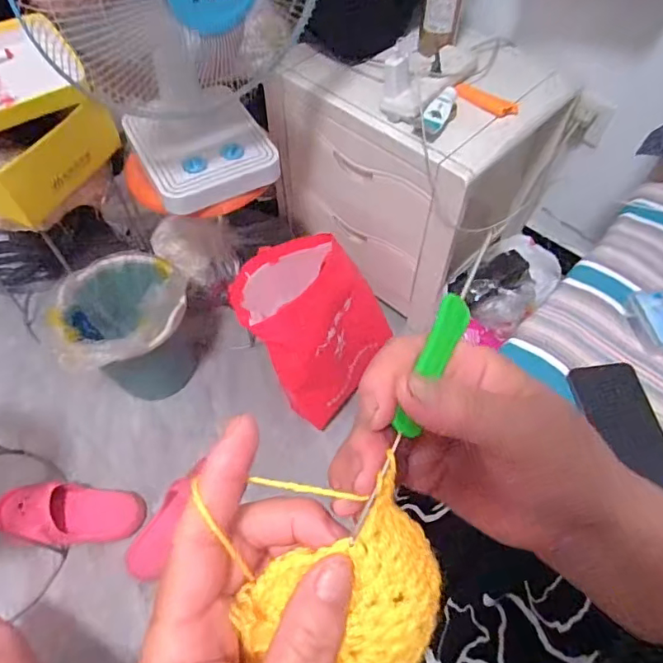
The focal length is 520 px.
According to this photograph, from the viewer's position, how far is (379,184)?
105.1 cm

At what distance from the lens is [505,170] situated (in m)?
1.229

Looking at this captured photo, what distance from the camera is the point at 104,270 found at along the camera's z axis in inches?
42.45

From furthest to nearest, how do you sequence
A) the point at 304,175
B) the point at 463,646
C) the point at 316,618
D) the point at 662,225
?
the point at 304,175, the point at 662,225, the point at 463,646, the point at 316,618

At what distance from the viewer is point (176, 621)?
0.165 m

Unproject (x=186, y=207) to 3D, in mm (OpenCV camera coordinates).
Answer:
(-253, -217, 907)

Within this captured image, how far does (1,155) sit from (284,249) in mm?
522

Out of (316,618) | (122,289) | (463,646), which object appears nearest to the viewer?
(316,618)

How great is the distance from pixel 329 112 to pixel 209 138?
0.249m

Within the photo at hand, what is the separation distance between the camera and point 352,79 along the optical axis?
110.8 centimetres

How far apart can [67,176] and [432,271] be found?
0.718 meters

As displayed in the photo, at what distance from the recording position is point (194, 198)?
90.7 cm

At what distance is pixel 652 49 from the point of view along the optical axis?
1024 millimetres

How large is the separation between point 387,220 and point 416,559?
3.230 feet

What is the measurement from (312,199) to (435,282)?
373 mm

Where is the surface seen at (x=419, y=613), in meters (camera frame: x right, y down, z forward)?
(0.031, 0.099, 0.183)

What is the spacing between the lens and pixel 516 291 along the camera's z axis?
1.050 m

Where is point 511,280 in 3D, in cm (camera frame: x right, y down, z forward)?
(36.8, -10.3, 105.7)

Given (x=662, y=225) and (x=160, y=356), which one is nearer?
(x=662, y=225)

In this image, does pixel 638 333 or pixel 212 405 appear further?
pixel 212 405

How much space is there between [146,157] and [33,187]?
7.60 inches

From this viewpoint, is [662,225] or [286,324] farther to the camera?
[286,324]

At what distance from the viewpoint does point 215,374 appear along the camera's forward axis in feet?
3.971
